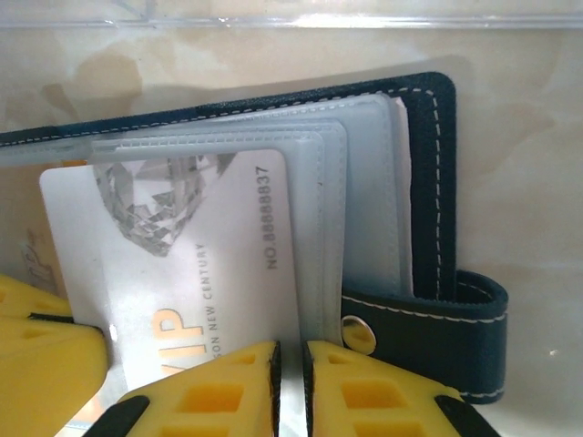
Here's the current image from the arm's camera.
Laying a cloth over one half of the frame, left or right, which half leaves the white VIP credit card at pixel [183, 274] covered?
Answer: left
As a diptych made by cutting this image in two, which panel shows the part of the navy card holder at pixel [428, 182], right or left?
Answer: right
